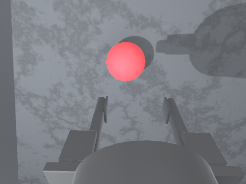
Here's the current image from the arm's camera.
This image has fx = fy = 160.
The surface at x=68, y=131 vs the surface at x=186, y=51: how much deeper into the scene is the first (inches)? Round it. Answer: 5 in
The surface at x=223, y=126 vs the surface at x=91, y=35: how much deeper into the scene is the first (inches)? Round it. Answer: 4 in
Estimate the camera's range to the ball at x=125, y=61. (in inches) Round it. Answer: 10 in
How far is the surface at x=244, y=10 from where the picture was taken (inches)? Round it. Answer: 10 in
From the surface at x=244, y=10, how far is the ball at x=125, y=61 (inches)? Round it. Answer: 8 in
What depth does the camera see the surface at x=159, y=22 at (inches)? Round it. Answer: 11 in
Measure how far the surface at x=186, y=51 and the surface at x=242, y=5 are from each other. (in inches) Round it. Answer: 4 in
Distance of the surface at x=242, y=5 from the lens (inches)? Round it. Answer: 10 in
